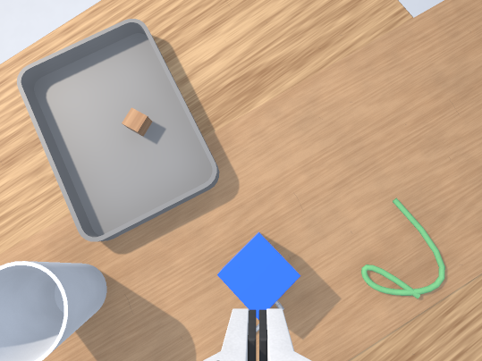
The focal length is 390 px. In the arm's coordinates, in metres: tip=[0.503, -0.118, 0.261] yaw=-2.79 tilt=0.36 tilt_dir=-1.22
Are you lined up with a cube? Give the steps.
Cube: at (258, 274)
Going straight down, the gripper lands at: (257, 263)
Error right in the image ~ 0.002 m
Error up in the image ~ -0.010 m
Image right, in the arm's axes = (cos(yaw), sin(yaw)) = (cos(-2.79), sin(-2.79)) = (-0.939, -0.344)
Image up, in the arm's axes = (-sin(yaw), cos(yaw)) = (0.344, -0.939)
Move = error right * image right + error up * image up = 0.002 * (-0.939, -0.344) + (-0.010) * (0.344, -0.939) = (-0.005, 0.009) m
New position = tip + move = (0.503, -0.118) + (-0.005, 0.009) = (0.498, -0.109) m
Distance to move = sqrt((-0.005)**2 + 0.009**2) = 0.010 m
Lined up (within 0.02 m)? 0.010 < 0.02, so yes
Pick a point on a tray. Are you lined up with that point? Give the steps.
Tray: at (96, 140)
Going straight down, the gripper lands at: (257, 263)
Error right in the image ~ -0.172 m
Error up in the image ~ 0.123 m
Image right, in the arm's axes = (cos(yaw), sin(yaw)) = (cos(-2.79), sin(-2.79)) = (-0.939, -0.344)
Image up, in the arm's axes = (-sin(yaw), cos(yaw)) = (0.344, -0.939)
Move = error right * image right + error up * image up = -0.172 * (-0.939, -0.344) + 0.123 * (0.344, -0.939) = (0.204, -0.056) m
New position = tip + move = (0.503, -0.118) + (0.204, -0.056) = (0.707, -0.174) m
Distance to move = sqrt(0.204**2 + (-0.056)**2) = 0.212 m
Lined up (within 0.02 m)? 0.212 >= 0.02, so no
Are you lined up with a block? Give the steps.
Block: at (137, 121)
Going straight down, the gripper lands at: (257, 263)
Error right in the image ~ -0.123 m
Error up in the image ~ 0.138 m
Image right, in the arm's axes = (cos(yaw), sin(yaw)) = (cos(-2.79), sin(-2.79)) = (-0.939, -0.344)
Image up, in the arm's axes = (-sin(yaw), cos(yaw)) = (0.344, -0.939)
Move = error right * image right + error up * image up = -0.123 * (-0.939, -0.344) + 0.138 * (0.344, -0.939) = (0.163, -0.087) m
New position = tip + move = (0.503, -0.118) + (0.163, -0.087) = (0.666, -0.205) m
Distance to move = sqrt(0.163**2 + (-0.087)**2) = 0.185 m
Lined up (within 0.02 m)? 0.185 >= 0.02, so no
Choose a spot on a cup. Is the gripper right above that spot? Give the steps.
Cup: at (30, 309)
Going straight down, the gripper lands at: (257, 263)
Error right in the image ~ -0.205 m
Error up in the image ~ -0.042 m
Image right, in the arm's axes = (cos(yaw), sin(yaw)) = (cos(-2.79), sin(-2.79)) = (-0.939, -0.344)
Image up, in the arm's axes = (-sin(yaw), cos(yaw)) = (0.344, -0.939)
Move = error right * image right + error up * image up = -0.205 * (-0.939, -0.344) + (-0.042) * (0.344, -0.939) = (0.178, 0.110) m
New position = tip + move = (0.503, -0.118) + (0.178, 0.110) = (0.681, -0.008) m
Distance to move = sqrt(0.178**2 + 0.110**2) = 0.209 m
Lined up (within 0.02 m)? 0.209 >= 0.02, so no
